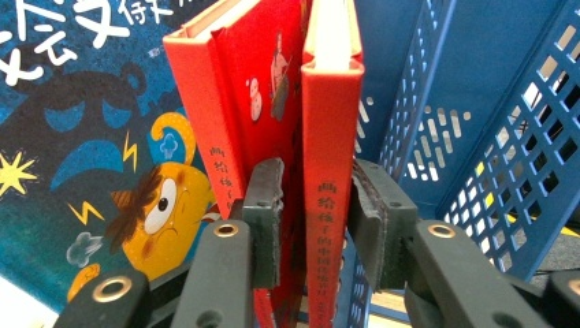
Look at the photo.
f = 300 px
(1) Report the point-to-point distance between the dark blue cartoon cover at (88,149) and the lattice wall at (464,137).
Solution: Approximately 0.281 m.
(2) Report the point-to-point distance between point (147,101) and point (370,79).
Solution: Approximately 0.175 m.
(3) Report the point-to-point distance between point (48,26) and point (126,66).
Solution: Approximately 0.036 m.
(4) Report the point-to-point distance between point (456,101) and point (71,78).
Solution: Approximately 0.260 m.
(5) Estimate the distance between the camera and the lattice wall at (464,137).
Solution: Approximately 0.264 m.
(6) Distance of point (524,120) from the lens?
Solution: Approximately 0.204 m.
